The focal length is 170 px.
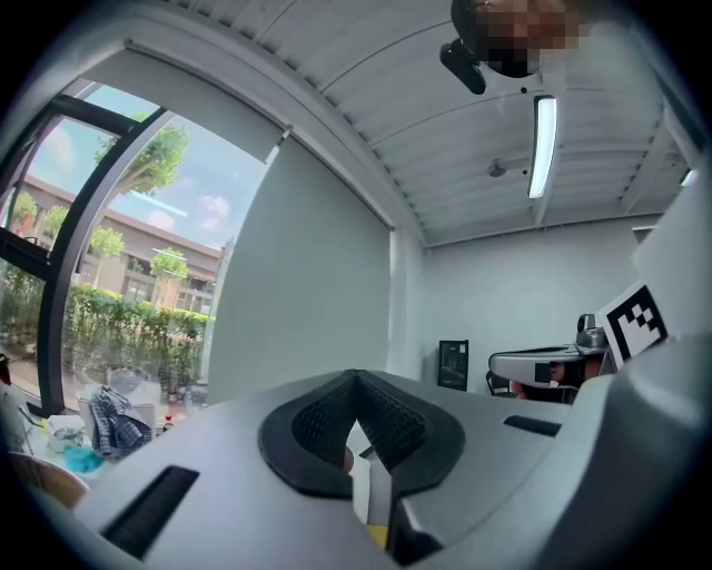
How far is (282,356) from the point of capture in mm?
882

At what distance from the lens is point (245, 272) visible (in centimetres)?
78.8

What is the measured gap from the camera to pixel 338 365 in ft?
3.95

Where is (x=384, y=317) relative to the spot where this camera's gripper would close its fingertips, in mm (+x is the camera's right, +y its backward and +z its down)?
(337, -1687, 293)

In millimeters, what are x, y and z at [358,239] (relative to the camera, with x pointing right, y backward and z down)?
(59, -1592, -447)

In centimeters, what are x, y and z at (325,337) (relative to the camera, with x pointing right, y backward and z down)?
(-19.0, -114.4, 36.3)

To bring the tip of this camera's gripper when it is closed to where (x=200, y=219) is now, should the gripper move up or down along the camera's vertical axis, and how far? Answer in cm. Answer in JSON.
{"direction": "up", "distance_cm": 40.5}

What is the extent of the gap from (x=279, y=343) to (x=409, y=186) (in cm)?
218.1

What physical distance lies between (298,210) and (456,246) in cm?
255.7

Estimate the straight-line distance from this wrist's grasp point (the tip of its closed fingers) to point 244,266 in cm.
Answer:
89.6

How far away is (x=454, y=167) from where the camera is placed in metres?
1.48

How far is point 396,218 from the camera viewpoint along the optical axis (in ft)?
6.92

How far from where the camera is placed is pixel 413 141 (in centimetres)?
131.4

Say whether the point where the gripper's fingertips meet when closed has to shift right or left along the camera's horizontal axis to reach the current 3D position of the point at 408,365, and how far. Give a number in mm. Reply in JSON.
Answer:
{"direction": "right", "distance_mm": 650}

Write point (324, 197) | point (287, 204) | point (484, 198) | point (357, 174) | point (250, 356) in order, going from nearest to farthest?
1. point (250, 356)
2. point (287, 204)
3. point (324, 197)
4. point (357, 174)
5. point (484, 198)

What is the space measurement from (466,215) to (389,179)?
1.35m

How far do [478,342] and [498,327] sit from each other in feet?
1.16

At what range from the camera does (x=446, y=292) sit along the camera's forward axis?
246.4cm

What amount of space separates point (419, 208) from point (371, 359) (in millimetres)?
2107

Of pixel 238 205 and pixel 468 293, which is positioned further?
pixel 468 293

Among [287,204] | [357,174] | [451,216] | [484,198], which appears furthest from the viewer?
[451,216]

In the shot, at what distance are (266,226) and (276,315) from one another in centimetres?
52.2

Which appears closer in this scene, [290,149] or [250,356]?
[250,356]

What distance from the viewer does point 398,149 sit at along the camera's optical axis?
142.9 centimetres

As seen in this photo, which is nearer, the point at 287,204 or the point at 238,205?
the point at 238,205

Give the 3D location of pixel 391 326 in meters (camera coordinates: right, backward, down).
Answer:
(0.444, -1.892, 0.471)

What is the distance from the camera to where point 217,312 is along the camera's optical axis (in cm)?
66.2
